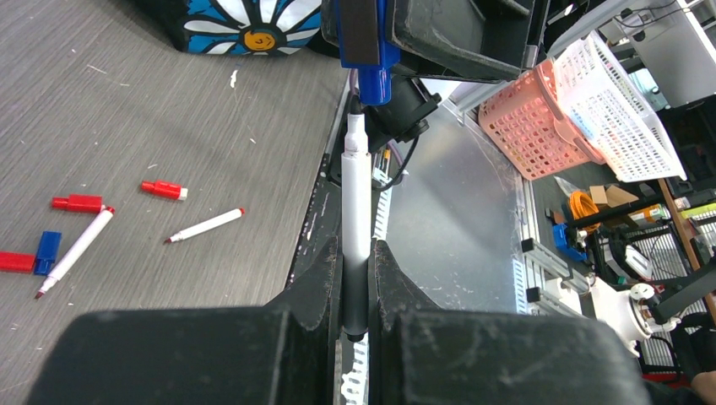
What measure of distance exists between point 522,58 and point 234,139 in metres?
0.369

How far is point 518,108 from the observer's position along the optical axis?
796mm

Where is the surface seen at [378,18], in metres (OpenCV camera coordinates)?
(0.005, -0.043, 0.085)

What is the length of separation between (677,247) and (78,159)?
3.973 m

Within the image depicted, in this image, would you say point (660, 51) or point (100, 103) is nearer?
point (100, 103)

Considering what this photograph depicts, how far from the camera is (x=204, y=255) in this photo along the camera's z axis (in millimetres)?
366

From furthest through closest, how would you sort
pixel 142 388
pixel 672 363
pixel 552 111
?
1. pixel 672 363
2. pixel 552 111
3. pixel 142 388

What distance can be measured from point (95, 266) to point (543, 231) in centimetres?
306.9

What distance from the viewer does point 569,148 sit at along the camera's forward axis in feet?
2.662

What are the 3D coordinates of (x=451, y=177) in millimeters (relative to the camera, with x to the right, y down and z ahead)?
(184, -54, 717)

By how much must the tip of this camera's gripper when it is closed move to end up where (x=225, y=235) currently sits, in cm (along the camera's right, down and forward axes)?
(-13.9, 1.5, 23.8)

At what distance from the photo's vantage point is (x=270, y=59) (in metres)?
0.526

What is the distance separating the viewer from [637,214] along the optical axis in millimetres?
3288

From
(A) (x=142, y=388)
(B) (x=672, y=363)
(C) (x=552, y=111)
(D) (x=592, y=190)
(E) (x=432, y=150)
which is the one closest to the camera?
(A) (x=142, y=388)

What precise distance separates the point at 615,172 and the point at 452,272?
525 mm

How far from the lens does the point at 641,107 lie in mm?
893

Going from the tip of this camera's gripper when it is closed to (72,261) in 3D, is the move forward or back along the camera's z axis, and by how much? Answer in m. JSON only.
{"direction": "forward", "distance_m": 0.142}

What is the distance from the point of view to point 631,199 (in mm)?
3571

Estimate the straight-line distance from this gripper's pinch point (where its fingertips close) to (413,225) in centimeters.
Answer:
44.6

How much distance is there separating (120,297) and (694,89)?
1184 millimetres

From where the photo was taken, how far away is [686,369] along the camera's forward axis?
246.3 cm

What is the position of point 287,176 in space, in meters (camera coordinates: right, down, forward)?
(-0.090, -0.036, 0.468)

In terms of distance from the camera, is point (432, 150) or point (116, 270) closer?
point (116, 270)

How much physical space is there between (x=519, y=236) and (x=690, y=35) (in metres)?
0.562

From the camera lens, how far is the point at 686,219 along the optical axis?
2.418 meters

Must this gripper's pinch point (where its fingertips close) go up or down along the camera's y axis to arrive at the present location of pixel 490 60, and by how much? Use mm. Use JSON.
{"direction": "up", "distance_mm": 66}

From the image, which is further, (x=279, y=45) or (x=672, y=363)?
(x=672, y=363)
